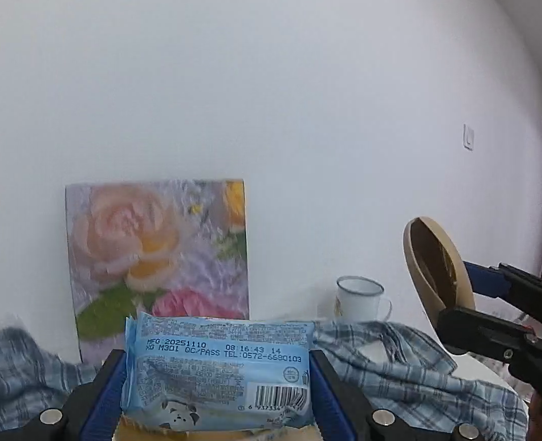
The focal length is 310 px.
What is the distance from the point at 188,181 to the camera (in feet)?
1.62

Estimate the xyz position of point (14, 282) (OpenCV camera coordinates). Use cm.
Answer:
(-41.3, 8.5, 37.4)

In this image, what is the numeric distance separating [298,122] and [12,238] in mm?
558

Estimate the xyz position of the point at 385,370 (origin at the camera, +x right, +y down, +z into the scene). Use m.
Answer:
(0.195, 0.230, 0.442)

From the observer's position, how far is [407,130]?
2.583 ft

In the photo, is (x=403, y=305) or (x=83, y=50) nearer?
(x=83, y=50)

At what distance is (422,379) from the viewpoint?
419 mm

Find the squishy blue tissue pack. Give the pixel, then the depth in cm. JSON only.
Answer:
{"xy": [217, 372], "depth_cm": 9.1}

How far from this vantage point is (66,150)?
1.318ft

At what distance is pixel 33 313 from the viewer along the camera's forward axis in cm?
39.6

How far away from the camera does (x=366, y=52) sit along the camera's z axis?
0.68m

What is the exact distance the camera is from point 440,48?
0.86 m

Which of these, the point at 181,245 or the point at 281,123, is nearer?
the point at 181,245

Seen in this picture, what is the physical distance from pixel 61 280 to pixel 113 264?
104 millimetres

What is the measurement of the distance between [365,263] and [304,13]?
1.992 feet

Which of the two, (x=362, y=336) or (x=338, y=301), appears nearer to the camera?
(x=362, y=336)

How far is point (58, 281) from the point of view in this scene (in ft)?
1.37

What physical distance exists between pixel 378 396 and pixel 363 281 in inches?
11.96
